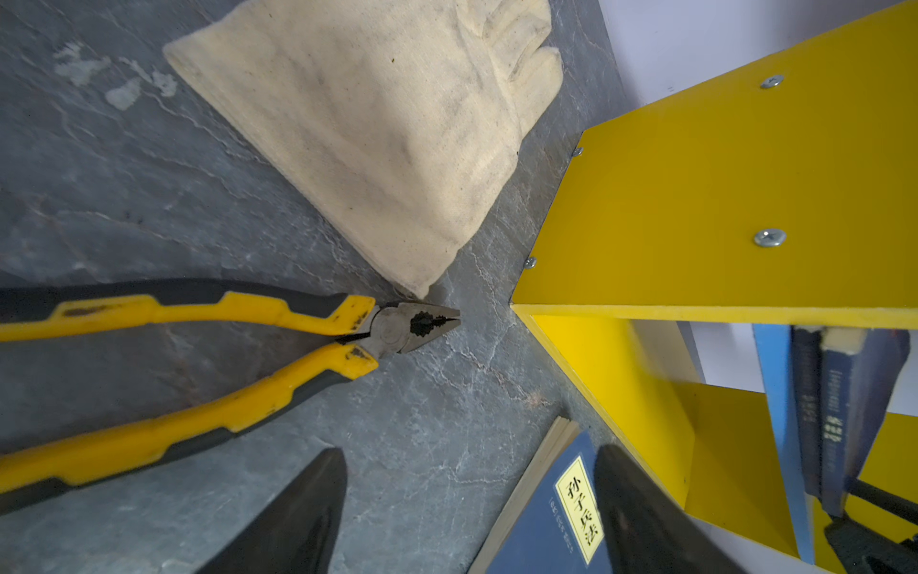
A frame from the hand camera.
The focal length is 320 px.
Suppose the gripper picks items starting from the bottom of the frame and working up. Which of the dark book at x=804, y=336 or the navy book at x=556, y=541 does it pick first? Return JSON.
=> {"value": "the navy book"}
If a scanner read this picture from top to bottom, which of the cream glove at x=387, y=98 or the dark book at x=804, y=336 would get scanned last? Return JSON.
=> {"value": "the dark book"}
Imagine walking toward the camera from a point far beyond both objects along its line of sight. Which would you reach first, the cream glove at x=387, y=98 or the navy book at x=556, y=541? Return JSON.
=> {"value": "the navy book"}
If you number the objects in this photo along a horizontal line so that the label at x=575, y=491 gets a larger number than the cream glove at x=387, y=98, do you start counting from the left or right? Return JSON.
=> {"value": "left"}
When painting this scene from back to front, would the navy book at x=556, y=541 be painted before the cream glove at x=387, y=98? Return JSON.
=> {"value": "yes"}
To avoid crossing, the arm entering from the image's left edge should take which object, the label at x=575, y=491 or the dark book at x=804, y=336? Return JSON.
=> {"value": "the label"}
